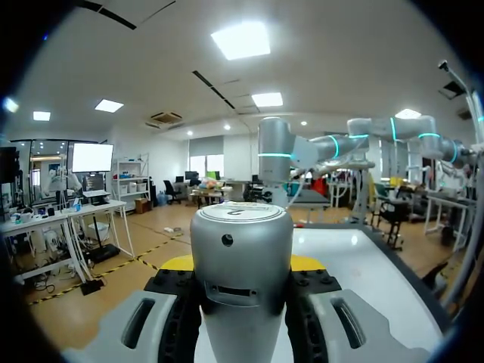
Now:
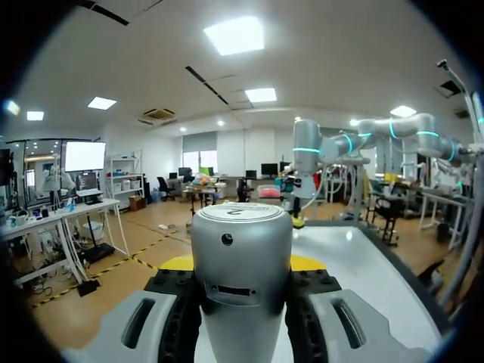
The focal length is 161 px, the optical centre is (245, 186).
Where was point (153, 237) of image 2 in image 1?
[158, 239]
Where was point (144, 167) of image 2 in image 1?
[150, 170]
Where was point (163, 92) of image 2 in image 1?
[170, 96]
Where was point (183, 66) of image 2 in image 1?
[190, 70]
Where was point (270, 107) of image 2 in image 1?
[276, 111]
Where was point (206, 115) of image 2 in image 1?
[213, 119]
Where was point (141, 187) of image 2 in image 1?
[147, 190]
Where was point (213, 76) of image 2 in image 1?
[220, 80]
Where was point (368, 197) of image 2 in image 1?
[373, 201]
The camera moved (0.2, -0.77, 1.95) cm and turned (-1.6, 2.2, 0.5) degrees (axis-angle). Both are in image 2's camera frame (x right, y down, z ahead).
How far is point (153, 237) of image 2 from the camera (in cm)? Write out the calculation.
In image 1: (158, 239)
Lens distortion: too large to triangulate
Depth ≈ 219.5 cm
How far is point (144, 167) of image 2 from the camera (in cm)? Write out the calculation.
In image 1: (150, 170)
Lens distortion: too large to triangulate
Depth ≈ 435.5 cm
